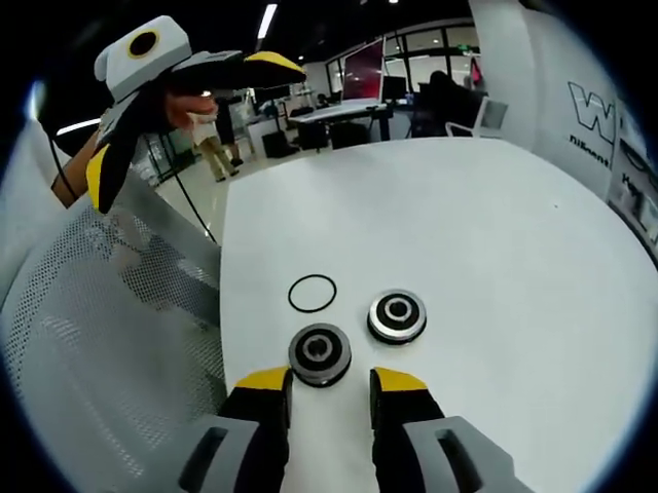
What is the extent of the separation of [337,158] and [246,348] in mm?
458

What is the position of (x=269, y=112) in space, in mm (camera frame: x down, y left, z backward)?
(-2343, 971, -2740)

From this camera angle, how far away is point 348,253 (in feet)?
0.75

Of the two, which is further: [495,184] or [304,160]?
[304,160]

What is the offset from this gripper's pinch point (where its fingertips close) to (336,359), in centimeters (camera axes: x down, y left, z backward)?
(0.2, 0.1, -0.4)

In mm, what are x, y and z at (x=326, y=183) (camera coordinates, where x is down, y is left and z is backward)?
(-139, 9, -371)

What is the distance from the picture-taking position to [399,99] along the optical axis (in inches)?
73.47

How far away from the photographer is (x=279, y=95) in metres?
2.45

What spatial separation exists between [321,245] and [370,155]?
0.35 meters

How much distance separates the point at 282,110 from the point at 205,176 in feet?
5.75

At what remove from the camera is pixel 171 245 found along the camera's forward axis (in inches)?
7.91

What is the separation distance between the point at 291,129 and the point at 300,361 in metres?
3.90

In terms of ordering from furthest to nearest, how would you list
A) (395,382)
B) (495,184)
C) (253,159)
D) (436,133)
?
(253,159), (436,133), (495,184), (395,382)

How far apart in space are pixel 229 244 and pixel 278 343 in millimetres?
171

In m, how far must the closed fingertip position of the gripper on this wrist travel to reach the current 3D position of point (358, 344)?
0.03

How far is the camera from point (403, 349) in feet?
0.47

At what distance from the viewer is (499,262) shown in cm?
18.6

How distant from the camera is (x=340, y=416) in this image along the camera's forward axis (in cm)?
11.5

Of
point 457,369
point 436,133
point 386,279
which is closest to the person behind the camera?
point 457,369

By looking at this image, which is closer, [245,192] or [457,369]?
[457,369]

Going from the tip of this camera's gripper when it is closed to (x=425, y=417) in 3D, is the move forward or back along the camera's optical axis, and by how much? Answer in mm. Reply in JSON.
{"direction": "back", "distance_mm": 71}

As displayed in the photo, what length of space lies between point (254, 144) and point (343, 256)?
135.35 inches

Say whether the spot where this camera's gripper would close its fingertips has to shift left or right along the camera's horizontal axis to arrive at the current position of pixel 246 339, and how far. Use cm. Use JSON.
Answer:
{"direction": "left", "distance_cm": 7.7}

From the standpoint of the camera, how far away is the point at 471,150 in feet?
1.64

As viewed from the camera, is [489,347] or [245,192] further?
[245,192]

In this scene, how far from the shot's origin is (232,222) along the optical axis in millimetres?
318

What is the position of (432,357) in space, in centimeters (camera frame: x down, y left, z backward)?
(7.0, -7.3, -13.5)
